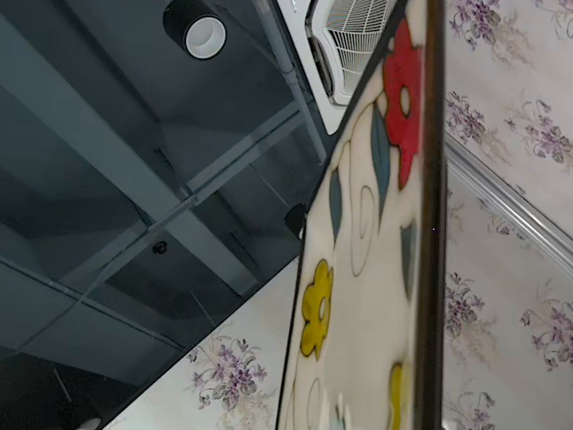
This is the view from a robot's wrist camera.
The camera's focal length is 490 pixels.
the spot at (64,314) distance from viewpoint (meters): 2.848
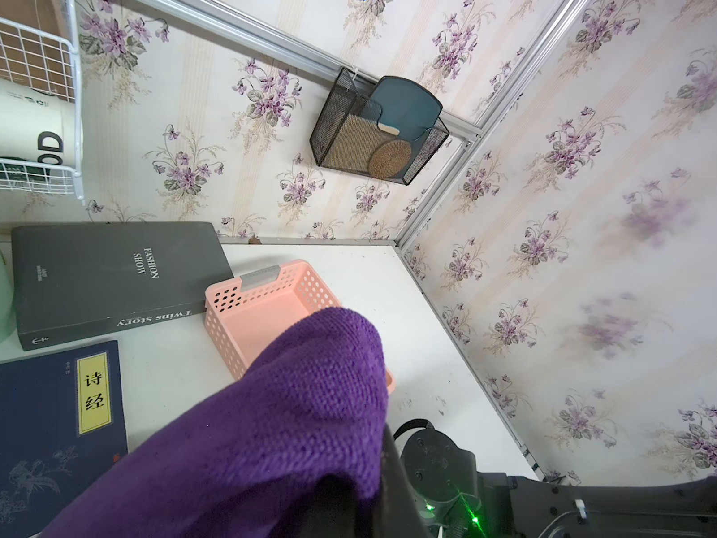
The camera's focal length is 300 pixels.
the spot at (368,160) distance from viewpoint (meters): 0.618
